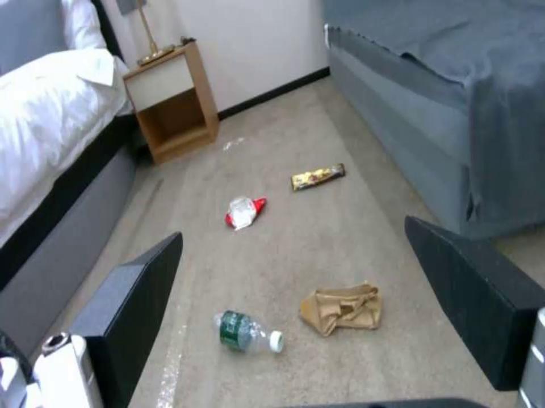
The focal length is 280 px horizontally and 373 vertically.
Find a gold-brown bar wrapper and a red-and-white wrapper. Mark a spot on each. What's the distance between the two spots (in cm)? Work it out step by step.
Gold-brown bar wrapper: at (318, 175), depth ≈ 105.2 cm
Red-and-white wrapper: at (244, 211), depth ≈ 101.7 cm
Gap in the image plane ≈ 29.0 cm
Depth gap = 105.2 - 101.7 = 3.5 cm
Distance = √(gap in the image plane² + depth gap²) = √(29.0² + 3.5²) = 29.2 cm
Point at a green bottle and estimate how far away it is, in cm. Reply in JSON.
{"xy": [244, 334], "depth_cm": 62.8}
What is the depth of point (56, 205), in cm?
105.8
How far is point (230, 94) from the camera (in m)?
1.970
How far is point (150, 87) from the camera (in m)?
1.598
